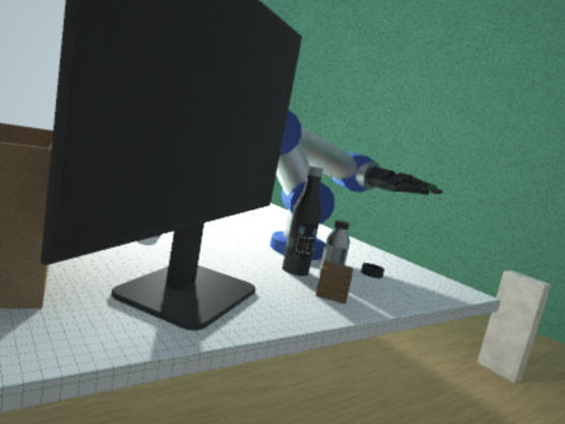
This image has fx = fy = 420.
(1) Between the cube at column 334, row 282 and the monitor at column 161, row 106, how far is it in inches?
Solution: ~18.3 in
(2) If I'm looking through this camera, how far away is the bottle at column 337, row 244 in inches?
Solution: ~35.8 in
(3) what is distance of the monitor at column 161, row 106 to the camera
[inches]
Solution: ~20.2 in
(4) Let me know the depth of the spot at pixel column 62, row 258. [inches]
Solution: ~16.6 in
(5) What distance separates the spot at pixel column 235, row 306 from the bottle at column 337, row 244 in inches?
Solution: ~11.9 in
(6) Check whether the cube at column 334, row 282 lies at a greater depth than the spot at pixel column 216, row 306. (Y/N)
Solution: Y
